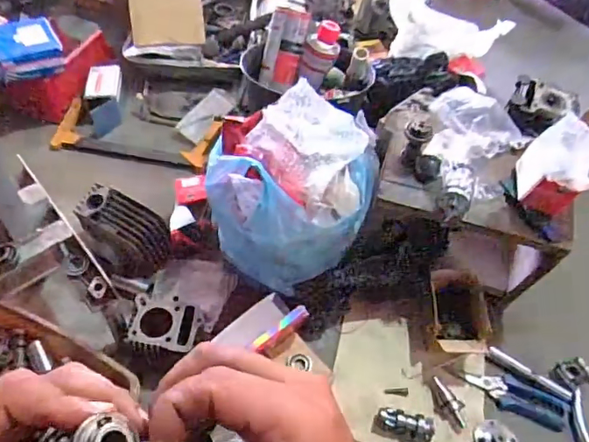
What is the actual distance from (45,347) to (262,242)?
1.329 feet

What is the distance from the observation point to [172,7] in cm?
118.4

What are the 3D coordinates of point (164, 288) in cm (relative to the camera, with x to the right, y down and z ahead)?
(-22.3, 11.6, 86.0)

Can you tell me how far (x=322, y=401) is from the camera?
0.216 meters

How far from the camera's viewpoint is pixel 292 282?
0.745 meters

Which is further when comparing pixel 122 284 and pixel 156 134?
pixel 156 134

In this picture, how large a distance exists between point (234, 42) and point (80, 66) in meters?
0.364

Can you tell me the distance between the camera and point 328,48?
93.6cm

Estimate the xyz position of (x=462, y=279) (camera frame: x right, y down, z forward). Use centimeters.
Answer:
(25.8, 9.1, 80.4)

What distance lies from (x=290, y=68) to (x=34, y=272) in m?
0.557

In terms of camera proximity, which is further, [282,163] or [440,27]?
[440,27]

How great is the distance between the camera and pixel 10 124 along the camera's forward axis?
3.572 feet

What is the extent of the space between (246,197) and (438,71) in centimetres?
61.8

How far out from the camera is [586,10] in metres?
1.519

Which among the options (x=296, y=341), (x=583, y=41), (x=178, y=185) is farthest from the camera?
(x=583, y=41)

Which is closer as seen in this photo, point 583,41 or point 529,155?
point 529,155

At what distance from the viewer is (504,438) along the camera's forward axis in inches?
26.56

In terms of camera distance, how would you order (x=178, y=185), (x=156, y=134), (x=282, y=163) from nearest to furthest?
(x=282, y=163) < (x=178, y=185) < (x=156, y=134)

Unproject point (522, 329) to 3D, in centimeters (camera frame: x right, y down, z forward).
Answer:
(37.0, 17.7, 85.4)

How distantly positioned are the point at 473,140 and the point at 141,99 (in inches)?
28.15

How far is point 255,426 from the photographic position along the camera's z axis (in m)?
0.201

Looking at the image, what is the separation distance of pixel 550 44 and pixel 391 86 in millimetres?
699

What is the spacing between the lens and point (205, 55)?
1208mm
